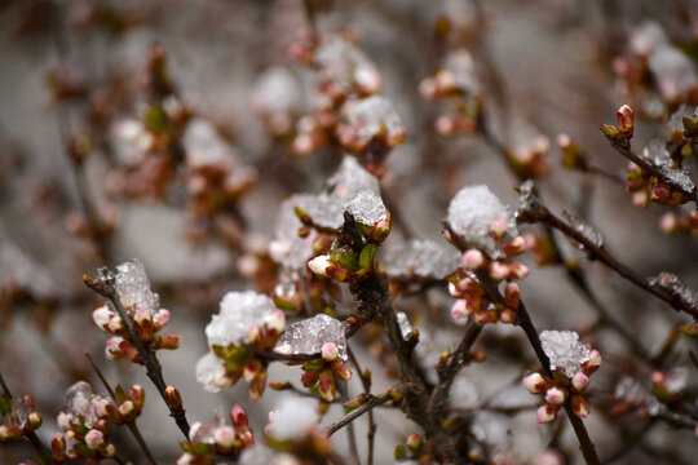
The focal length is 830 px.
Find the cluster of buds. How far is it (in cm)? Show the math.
Pixel: (494, 273)
Edge pixels: (463, 319), (517, 235)
Apparent size = √((517 − 463)² + (319 − 235)²) = 100 px
Physical size ≈ 2.3 cm
Depth = focal length × physical size / apparent size = 830 × 2.3 / 100 = 19.1 cm
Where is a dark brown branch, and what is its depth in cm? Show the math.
Pixel: (142, 350)
Edge pixels: (85, 275), (188, 438)
Apparent size = √((188 − 85)² + (438 − 275)²) = 193 px
Physical size ≈ 4.6 cm
Depth = focal length × physical size / apparent size = 830 × 4.6 / 193 = 19.8 cm
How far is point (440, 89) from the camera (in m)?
0.279
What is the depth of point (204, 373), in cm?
18.1
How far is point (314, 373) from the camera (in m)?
0.190
